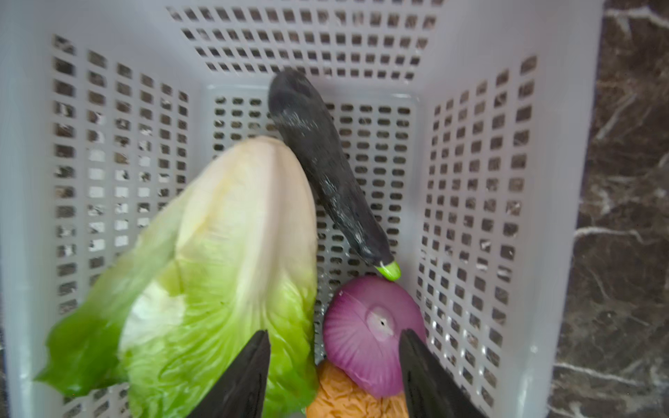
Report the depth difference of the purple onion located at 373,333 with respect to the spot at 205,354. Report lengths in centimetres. The range offset of the purple onion located at 373,333 beyond the spot at 205,354 is 2.4 cm.
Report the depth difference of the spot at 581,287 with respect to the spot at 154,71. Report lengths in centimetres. The range offset of the spot at 581,287 beyond the spot at 154,71 is 3.6 cm.
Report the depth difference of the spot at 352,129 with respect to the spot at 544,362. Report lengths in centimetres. The range offset of the spot at 352,129 beyond the spot at 544,362 is 9.5 cm.
